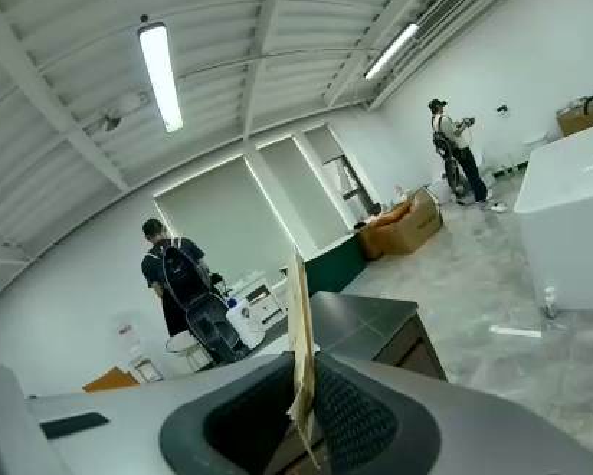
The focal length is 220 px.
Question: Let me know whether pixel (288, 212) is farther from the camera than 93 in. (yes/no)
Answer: yes

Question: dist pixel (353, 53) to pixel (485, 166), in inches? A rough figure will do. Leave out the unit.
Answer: 115

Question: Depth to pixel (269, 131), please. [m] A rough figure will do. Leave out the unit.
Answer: 3.75

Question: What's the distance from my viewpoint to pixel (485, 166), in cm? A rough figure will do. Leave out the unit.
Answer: 298

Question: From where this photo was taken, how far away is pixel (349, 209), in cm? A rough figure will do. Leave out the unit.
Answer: 388

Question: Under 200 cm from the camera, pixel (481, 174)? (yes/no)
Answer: no

